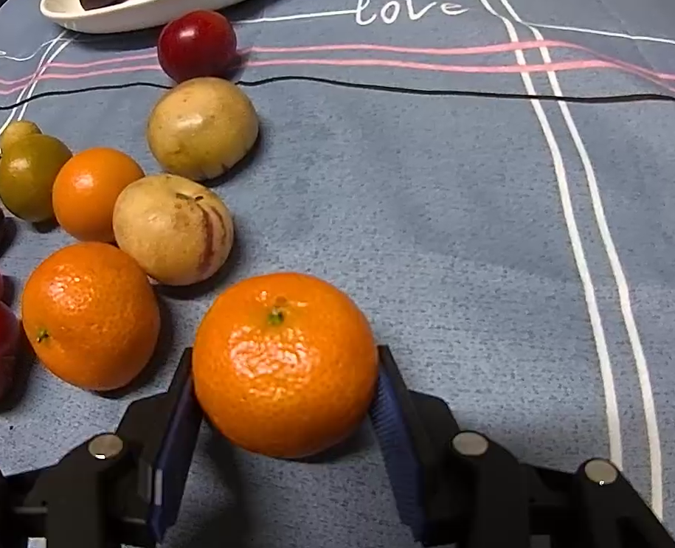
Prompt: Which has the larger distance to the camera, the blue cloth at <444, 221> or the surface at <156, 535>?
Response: The blue cloth at <444, 221>.

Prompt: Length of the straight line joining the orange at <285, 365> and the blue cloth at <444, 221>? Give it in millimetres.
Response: 86 mm.

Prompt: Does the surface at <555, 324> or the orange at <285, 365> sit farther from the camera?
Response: The surface at <555, 324>.

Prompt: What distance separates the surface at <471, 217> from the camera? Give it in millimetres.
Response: 154 mm.

